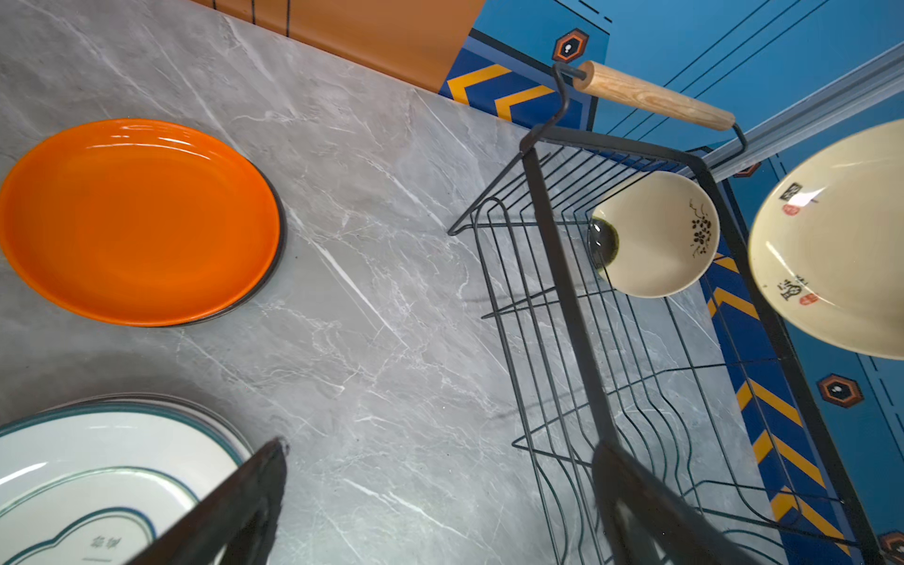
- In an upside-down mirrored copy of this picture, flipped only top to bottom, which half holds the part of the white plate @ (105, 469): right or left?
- left
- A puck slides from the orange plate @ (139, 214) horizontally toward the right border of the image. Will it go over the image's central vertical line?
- yes
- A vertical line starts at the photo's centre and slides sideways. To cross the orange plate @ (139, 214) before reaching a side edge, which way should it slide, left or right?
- left
